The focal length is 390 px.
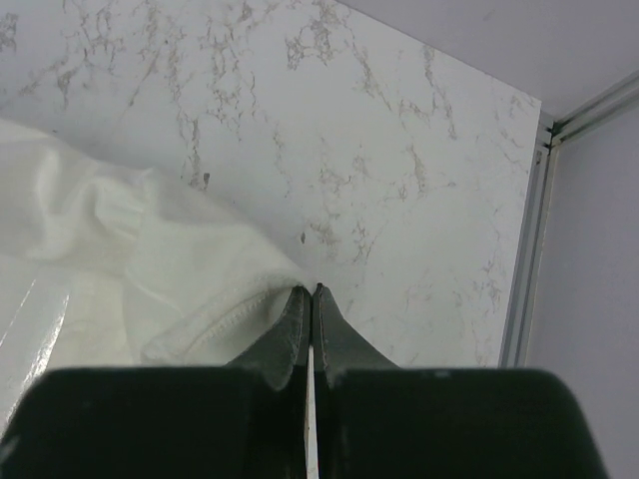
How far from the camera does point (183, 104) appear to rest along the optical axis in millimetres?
456

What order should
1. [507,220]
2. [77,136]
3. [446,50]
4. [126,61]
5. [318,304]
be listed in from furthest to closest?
[446,50], [507,220], [126,61], [77,136], [318,304]

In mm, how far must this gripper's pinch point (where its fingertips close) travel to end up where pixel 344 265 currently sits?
310

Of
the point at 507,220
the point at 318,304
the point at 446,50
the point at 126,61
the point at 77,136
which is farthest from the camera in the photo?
the point at 446,50

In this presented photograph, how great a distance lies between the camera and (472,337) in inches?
18.68

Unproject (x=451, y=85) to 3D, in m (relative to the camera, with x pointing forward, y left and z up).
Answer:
(0.558, -0.193, 0.223)

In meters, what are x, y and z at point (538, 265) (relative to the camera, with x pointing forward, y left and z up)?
(0.558, -0.318, -0.037)

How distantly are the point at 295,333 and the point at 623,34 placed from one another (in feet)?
1.94

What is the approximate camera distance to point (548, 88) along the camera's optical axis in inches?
22.42

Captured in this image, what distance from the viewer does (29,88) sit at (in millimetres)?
419

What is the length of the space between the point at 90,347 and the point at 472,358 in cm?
42.1

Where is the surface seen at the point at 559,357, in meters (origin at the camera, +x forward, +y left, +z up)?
(0.480, -0.301, -0.146)

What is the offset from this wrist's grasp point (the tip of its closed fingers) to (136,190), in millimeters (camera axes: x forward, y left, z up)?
(234, 177, 70)

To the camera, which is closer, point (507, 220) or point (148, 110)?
point (148, 110)

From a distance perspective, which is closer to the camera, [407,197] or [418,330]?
[418,330]

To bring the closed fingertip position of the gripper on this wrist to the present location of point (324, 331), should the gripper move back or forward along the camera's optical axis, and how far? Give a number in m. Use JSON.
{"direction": "back", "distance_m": 0.052}

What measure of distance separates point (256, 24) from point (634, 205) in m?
0.52

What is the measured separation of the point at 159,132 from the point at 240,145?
0.299 feet

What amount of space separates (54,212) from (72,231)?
1.00 inches

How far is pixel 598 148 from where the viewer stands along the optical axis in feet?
1.79

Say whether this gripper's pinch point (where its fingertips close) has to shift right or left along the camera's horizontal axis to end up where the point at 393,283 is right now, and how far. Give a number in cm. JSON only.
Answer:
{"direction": "right", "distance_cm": 9.3}

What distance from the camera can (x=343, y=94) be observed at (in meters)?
0.51

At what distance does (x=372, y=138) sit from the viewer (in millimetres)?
506

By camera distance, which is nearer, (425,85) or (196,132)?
(196,132)

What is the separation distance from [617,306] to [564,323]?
0.07 meters

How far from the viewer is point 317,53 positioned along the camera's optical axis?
0.52 m

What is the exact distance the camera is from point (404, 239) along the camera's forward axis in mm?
483
